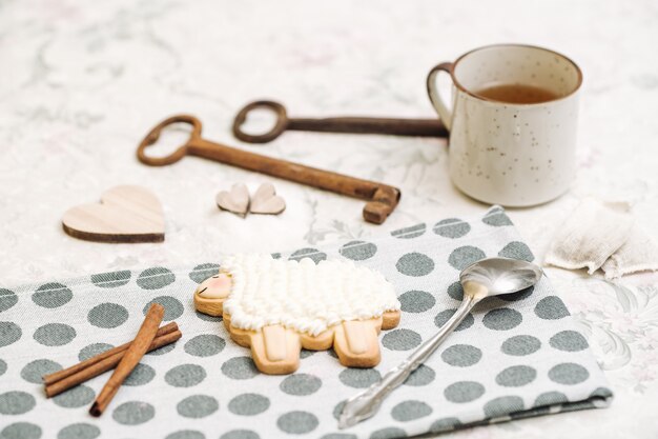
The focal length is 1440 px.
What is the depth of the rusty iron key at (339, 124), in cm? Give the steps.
Edges: (233, 121), (442, 121)
Actual span across the view ~ 15.1 cm
Span in the image = 442 - 233 = 209 px
Distance from the camera = focal length * actual span / span in the image = 1440 * 15.1 / 209 = 104.0 cm
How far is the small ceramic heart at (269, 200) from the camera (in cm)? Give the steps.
Edges: (249, 204), (285, 203)
Actual span across the view ~ 2.4 cm
Span in the image = sqrt((285 - 249)**2 + (204 - 203)**2) = 36 px
Distance from the camera = focal length * actual span / span in the image = 1440 * 2.4 / 36 = 96.0 cm
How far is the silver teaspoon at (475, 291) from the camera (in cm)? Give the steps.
Edges: (338, 425), (536, 265)
Actual span across the view ~ 14.8 cm
Span in the image = sqrt((536 - 338)**2 + (425 - 265)**2) = 255 px
Distance from the camera = focal length * actual span / span in the image = 1440 * 14.8 / 255 = 83.6 cm
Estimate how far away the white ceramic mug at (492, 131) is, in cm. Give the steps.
Edges: (507, 44), (507, 207)
Actual span across the view ~ 10.6 cm
Span in the image = 207 - 44 = 163 px
Distance from the camera = focal length * actual span / span in the image = 1440 * 10.6 / 163 = 93.6 cm
